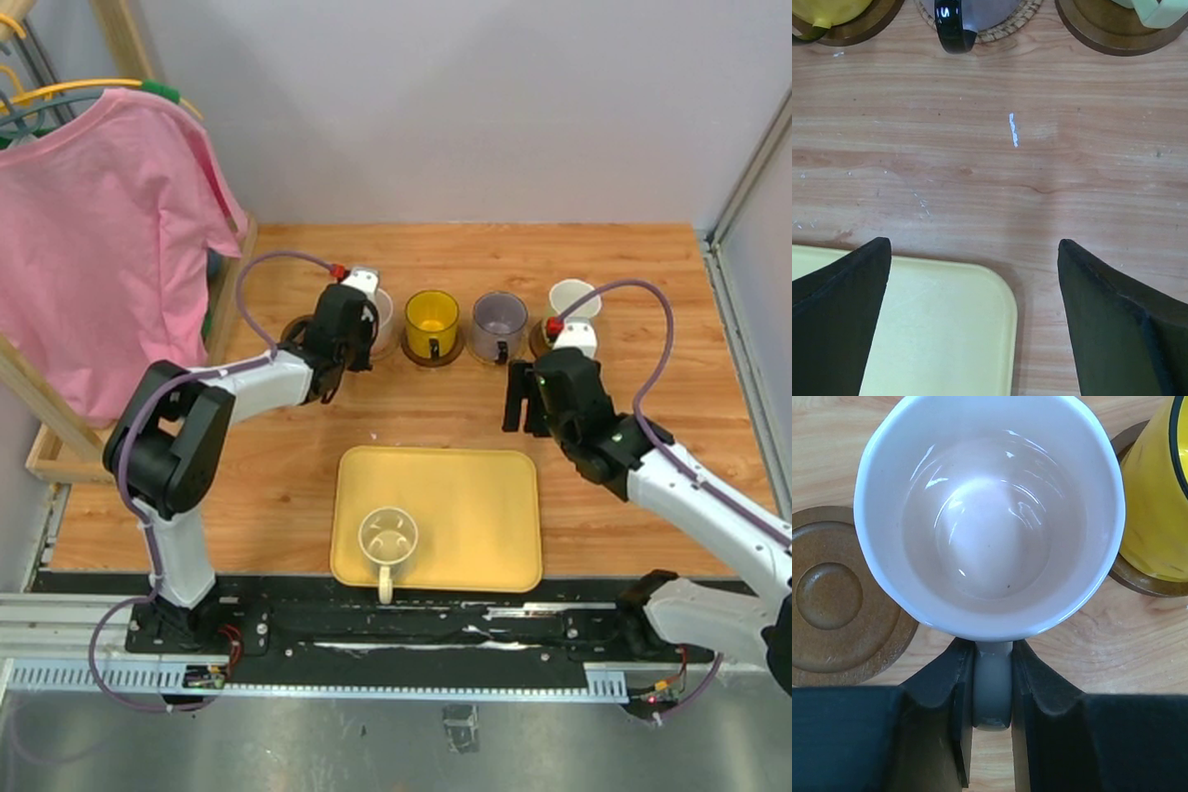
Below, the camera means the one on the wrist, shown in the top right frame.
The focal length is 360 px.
the spot at (1106,372) camera depth = 90 millimeters
depth of the spot at (1115,45) = 262 millimeters
closer one (the spot at (871,42), the spot at (1160,299)) = the spot at (1160,299)
est. distance the spot at (945,115) to the spot at (822,144) = 103 millimeters
the spot at (945,115) distance from viewpoint = 280 millimeters
the spot at (871,42)–the spot at (1106,372) distance = 290 millimeters
the spot at (953,285) range from camera = 268 millimeters
